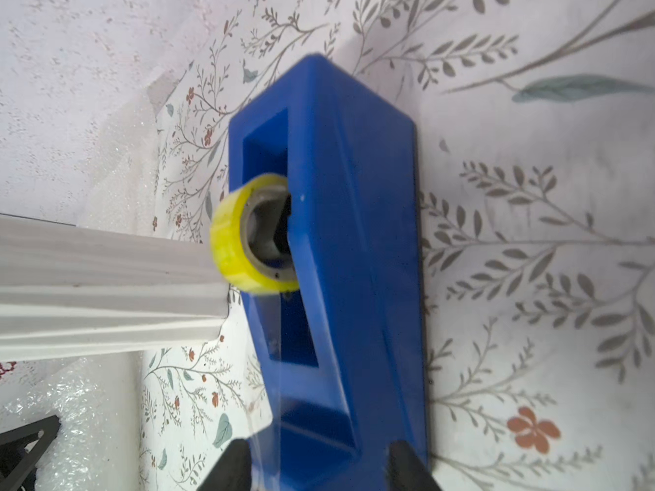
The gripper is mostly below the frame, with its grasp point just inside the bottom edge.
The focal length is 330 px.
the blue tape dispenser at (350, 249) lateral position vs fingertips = Right 1 centimetre.
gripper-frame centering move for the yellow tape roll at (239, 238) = Move the gripper 3 centimetres left and 5 centimetres up.
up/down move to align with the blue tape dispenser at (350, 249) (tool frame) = Move 4 centimetres up.
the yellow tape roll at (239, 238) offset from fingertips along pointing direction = 4 centimetres.
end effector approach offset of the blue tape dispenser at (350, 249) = 4 centimetres.
